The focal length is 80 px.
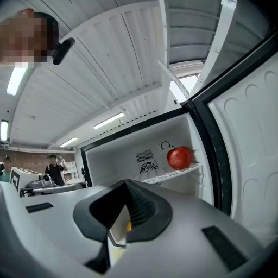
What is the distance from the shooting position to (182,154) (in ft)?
0.764

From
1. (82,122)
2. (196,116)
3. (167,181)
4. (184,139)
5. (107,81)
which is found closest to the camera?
(196,116)

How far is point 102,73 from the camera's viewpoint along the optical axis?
4.158 ft

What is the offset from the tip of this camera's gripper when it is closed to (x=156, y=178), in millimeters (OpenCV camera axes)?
(80, 68, 137)

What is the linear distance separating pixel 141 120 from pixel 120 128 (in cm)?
101.9

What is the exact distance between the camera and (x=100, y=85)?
1495 millimetres

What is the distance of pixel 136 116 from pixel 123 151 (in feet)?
10.260

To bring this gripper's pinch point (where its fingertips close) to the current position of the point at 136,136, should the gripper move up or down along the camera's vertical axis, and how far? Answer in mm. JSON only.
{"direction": "up", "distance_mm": 62}

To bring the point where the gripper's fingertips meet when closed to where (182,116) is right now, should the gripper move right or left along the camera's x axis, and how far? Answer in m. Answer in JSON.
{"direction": "right", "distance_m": 0.152}

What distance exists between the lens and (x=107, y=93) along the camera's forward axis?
5.910ft

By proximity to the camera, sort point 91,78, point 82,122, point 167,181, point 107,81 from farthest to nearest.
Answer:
point 82,122 → point 107,81 → point 91,78 → point 167,181

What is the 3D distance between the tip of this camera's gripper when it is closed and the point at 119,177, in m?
0.365

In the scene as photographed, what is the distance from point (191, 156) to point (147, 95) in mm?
2539

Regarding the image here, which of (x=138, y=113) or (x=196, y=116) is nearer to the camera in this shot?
(x=196, y=116)

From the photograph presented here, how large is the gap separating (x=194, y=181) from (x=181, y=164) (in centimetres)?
14.3

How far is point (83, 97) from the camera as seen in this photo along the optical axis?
5.150ft

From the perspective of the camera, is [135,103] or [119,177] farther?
[135,103]

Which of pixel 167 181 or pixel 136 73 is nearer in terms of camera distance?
pixel 167 181

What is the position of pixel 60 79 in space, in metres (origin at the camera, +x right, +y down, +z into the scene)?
(-1.399, -1.129, 0.891)

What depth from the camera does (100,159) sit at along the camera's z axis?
1.028 feet

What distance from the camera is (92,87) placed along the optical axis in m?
1.451

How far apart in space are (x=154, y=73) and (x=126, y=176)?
7.447 ft

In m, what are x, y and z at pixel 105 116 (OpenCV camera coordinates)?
(-1.087, -0.734, 2.500)

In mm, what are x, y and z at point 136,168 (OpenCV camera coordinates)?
(-14, 154, 423)

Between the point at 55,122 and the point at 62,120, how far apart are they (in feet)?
0.889

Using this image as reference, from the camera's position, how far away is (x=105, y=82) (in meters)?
1.474

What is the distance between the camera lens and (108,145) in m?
0.256
